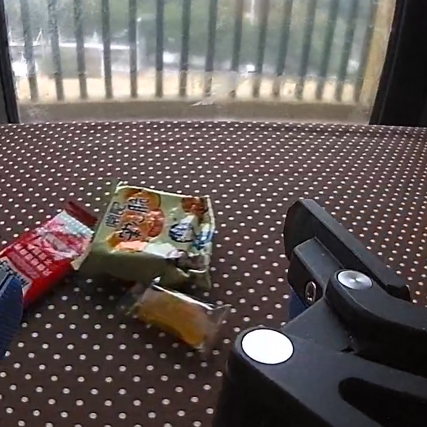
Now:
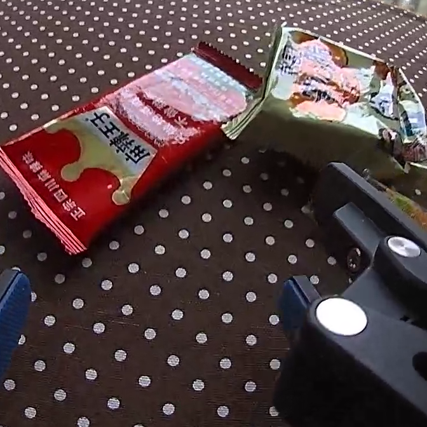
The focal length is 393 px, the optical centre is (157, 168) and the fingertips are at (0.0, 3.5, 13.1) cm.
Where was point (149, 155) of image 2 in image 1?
[28, 284]
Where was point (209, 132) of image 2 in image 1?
[63, 266]
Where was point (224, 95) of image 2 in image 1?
[77, 240]
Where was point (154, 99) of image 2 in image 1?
[33, 248]
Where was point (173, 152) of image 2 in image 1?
[42, 281]
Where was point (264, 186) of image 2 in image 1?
[100, 296]
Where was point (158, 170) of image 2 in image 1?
[34, 293]
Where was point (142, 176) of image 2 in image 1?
[26, 296]
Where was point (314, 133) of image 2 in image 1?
[126, 261]
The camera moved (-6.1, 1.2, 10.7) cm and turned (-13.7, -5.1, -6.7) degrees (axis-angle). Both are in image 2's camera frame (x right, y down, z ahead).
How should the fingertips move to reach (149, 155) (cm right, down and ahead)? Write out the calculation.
Match in image 1: (28, 284)
Lens distortion: too large to triangulate
Depth by eye ≈ 14.0 cm
Right of the camera = (x - centre x) · depth / focal length = (149 - 157) · 14.0 / 393 = -0.3 cm
Down from the camera = (y - centre y) · depth / focal length = (155 - 168) · 14.0 / 393 = -0.5 cm
From the fingertips = (right, down, depth) - fingertips = (-0.3, -0.5, 14.0) - (0.0, 3.5, 13.1) = (-0.3, -4.0, 0.9) cm
Between the fingers? no
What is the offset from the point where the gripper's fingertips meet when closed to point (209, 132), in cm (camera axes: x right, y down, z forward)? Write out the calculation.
Match in image 1: (63, 266)
Lens distortion: small
With the camera's turn undone = (63, 266) rotated by (13.7, 5.1, 6.7) degrees = (96, 160)
Parallax in x = 96 - 209 = -113 px
Pixels from centre = 96 - 157 = -61 px
Depth = (focal length · move right - pixels from centre · move ahead) / parallax = (393 · (-6.1) - (-61) · 10.7) / (-113) = (-2397.3 - (-652.7)) / (-113) = -1744.6 / (-113) = 15.4 cm
Right of the camera = (x - centre x) · depth / focal length = (209 - 157) · 15.4 / 393 = 2.0 cm
Down from the camera = (y - centre y) · depth / focal length = (132 - 168) · 15.4 / 393 = -1.4 cm
From the fingertips = (right, down, depth) - fingertips = (2.0, -1.4, 15.4) - (0.0, 3.5, 13.1) = (2.0, -4.9, 2.3) cm
Between the fingers? no
